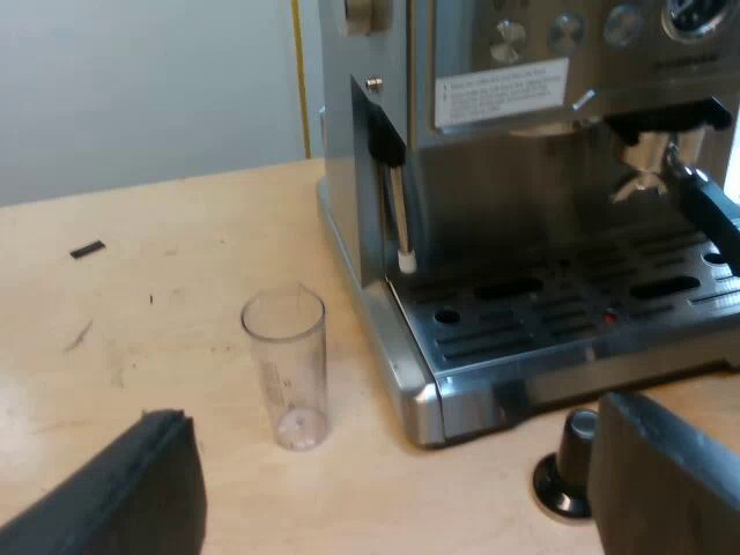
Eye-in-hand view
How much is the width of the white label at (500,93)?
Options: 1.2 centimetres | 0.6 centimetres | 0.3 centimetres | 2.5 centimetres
2.5 centimetres
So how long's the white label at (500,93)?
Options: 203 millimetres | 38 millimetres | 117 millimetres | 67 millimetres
67 millimetres
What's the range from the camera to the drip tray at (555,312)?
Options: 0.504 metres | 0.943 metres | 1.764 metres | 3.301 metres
0.504 metres
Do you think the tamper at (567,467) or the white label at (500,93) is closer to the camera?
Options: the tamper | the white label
the white label
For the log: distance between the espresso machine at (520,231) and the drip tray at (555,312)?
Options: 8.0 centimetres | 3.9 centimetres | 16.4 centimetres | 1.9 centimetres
8.0 centimetres
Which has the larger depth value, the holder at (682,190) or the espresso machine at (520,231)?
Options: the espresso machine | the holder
the espresso machine
